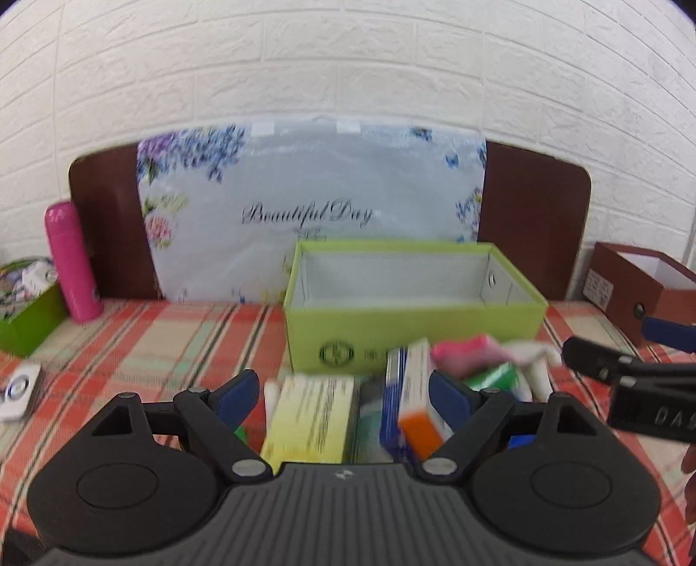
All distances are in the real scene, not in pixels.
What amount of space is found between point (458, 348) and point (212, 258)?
34.8 centimetres

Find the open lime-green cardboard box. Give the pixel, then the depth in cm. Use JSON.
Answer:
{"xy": [413, 322], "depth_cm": 29.6}

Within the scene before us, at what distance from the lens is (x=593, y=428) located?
0.205 feet

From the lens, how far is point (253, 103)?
0.36 m

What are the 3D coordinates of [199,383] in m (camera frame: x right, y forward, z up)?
(-0.152, 0.310, -0.094)

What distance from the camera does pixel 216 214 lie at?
40.2 centimetres

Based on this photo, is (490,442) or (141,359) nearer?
(490,442)

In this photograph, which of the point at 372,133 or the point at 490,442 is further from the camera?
the point at 372,133

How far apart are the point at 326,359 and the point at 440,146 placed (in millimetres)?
293

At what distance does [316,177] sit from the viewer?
386 millimetres

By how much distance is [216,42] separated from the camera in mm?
307

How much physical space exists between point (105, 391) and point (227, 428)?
1.062 ft

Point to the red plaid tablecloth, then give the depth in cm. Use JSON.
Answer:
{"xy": [144, 344], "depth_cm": 35.7}

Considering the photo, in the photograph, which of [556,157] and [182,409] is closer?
[182,409]

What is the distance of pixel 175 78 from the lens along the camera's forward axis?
0.33m

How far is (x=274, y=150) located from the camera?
367 millimetres

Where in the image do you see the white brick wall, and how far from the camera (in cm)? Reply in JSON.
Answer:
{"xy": [348, 65], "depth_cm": 33.6}

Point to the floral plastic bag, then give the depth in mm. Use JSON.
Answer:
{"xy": [313, 209], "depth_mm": 405}

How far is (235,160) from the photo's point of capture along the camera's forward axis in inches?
14.52

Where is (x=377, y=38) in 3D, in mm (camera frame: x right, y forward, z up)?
(45, 317, 327)

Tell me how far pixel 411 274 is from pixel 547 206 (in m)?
0.24
